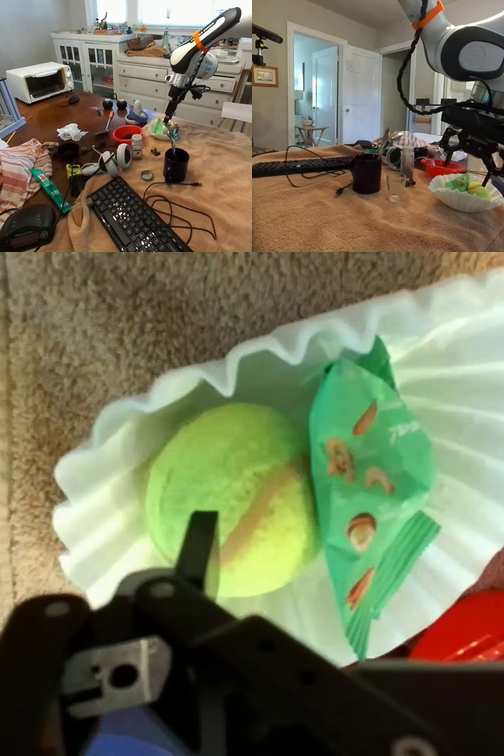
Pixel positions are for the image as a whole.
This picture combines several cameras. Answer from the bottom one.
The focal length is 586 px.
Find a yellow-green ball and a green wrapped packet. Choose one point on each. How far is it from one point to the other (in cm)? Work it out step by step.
Yellow-green ball: pixel (235, 469), depth ≈ 17.0 cm
Green wrapped packet: pixel (364, 461), depth ≈ 17.4 cm
Difference across the image ≈ 3.8 cm
Depth difference = 17.4 - 17.0 = 0.4 cm
Distance = √(difference across the image² + depth difference²) = √(3.8² + 0.4²) = 3.8 cm
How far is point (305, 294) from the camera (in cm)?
19.8
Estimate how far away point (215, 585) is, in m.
0.145
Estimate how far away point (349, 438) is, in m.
0.172
